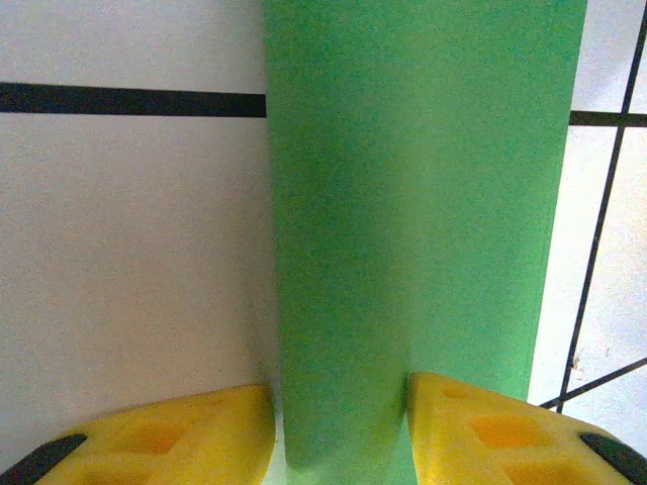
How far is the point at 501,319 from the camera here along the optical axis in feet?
0.358

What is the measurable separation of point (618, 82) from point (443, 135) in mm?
56

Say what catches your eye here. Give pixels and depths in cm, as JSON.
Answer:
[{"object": "counter", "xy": [121, 253], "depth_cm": 5.9}]

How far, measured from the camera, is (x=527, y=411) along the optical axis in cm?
7.1

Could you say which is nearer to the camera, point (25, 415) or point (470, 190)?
point (25, 415)

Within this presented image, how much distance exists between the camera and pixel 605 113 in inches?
3.97

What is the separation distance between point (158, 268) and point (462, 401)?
0.059 meters

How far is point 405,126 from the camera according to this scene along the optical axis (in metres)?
0.076

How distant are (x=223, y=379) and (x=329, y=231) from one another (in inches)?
1.35

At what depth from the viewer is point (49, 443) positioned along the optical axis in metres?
0.062

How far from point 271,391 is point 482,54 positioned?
81 mm

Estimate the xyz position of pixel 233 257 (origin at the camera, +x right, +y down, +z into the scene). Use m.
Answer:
(-0.015, 0.002, 0.067)

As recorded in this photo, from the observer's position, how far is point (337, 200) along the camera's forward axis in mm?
72

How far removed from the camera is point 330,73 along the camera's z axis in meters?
0.067

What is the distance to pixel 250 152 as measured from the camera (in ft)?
0.209

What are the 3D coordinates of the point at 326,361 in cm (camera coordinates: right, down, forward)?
(0.1, 2.3, 8.1)

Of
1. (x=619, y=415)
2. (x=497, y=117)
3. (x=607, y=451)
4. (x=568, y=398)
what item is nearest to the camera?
(x=607, y=451)

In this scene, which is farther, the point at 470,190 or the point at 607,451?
the point at 470,190
